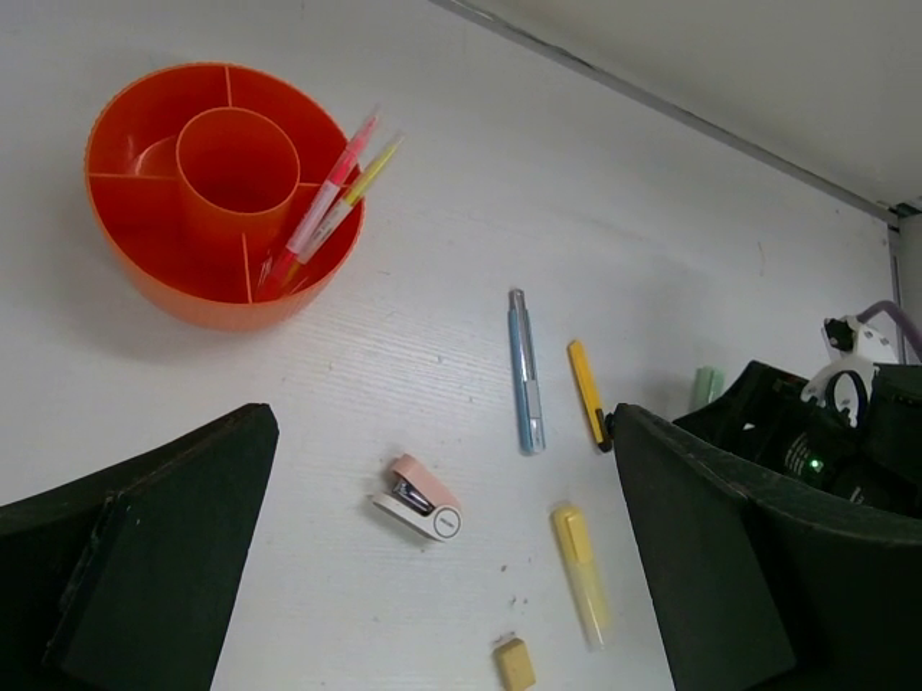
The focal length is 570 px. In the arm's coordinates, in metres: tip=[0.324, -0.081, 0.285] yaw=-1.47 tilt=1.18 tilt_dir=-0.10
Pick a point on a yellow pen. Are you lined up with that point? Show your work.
Yellow pen: pixel (578, 353)
Where the gripper would land if lowered vertically: (290, 464)
Offset right in the image ≈ 0.243 m
Offset up in the image ≈ 0.101 m
Image right, in the arm's axes = (cos(yaw), sin(yaw)) = (cos(-1.47), sin(-1.47)) = (0.101, -0.995)
Image up, in the arm's axes = (-sin(yaw), cos(yaw)) = (0.995, 0.101)
Move = offset right × image right + offset up × image up = 0.243 × (0.101, -0.995) + 0.101 × (0.995, 0.101) = (0.125, -0.232) m
New position = tip + move = (0.324, -0.081) + (0.125, -0.232) = (0.449, -0.313) m
Distance to move = √(0.125² + (-0.232)²) = 0.264 m
Lined up (within 0.02 m)? 0.264 ≥ 0.02, so no
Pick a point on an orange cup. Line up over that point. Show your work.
Orange cup: pixel (238, 166)
Where the gripper would land if lowered vertically: (290, 464)
Offset right in the image ≈ -0.053 m
Offset up in the image ≈ 0.168 m
Image right, in the arm's axes = (cos(yaw), sin(yaw)) = (cos(-1.47), sin(-1.47)) = (0.101, -0.995)
Image up, in the arm's axes = (-sin(yaw), cos(yaw)) = (0.995, 0.101)
Move = offset right × image right + offset up × image up = -0.053 × (0.101, -0.995) + 0.168 × (0.995, 0.101) = (0.162, 0.070) m
New position = tip + move = (0.324, -0.081) + (0.162, 0.070) = (0.486, -0.011) m
Distance to move = √(0.162² + 0.070²) = 0.176 m
Lined up already (within 0.02 m)? 0.176 ≥ 0.02, so no
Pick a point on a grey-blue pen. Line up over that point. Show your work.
Grey-blue pen: pixel (520, 327)
Where the gripper would land if lowered vertically: (290, 464)
Offset right in the image ≈ 0.183 m
Offset up in the image ≈ 0.117 m
Image right, in the arm's axes = (cos(yaw), sin(yaw)) = (cos(-1.47), sin(-1.47)) = (0.101, -0.995)
Image up, in the arm's axes = (-sin(yaw), cos(yaw)) = (0.995, 0.101)
Move = offset right × image right + offset up × image up = 0.183 × (0.101, -0.995) + 0.117 × (0.995, 0.101) = (0.135, -0.170) m
New position = tip + move = (0.324, -0.081) + (0.135, -0.170) = (0.459, -0.251) m
Distance to move = √(0.135² + (-0.170)²) = 0.217 m
Lined up already (within 0.02 m)? 0.217 ≥ 0.02, so no
